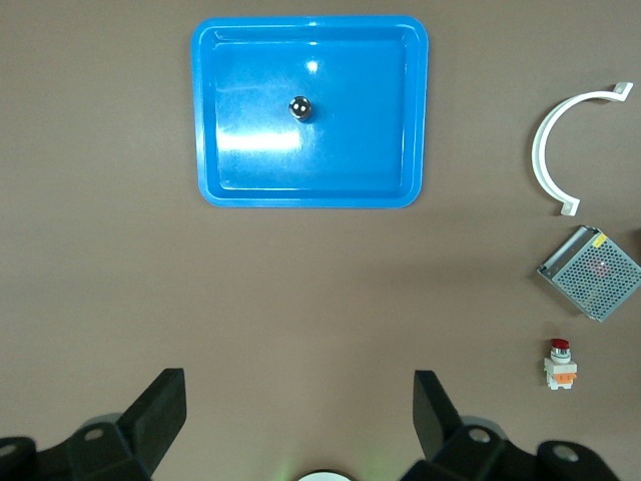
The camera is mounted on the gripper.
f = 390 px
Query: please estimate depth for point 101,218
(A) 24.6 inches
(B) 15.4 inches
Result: (A) 24.6 inches
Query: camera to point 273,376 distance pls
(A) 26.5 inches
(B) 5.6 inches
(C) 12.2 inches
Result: (A) 26.5 inches
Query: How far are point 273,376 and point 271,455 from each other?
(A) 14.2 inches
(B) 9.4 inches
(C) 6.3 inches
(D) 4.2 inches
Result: (C) 6.3 inches
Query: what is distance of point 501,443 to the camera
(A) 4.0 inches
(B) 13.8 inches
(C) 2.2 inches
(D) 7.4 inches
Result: (A) 4.0 inches
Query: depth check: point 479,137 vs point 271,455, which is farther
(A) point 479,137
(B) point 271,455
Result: (B) point 271,455
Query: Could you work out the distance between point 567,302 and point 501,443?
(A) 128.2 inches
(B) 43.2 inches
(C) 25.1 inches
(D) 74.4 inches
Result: (C) 25.1 inches
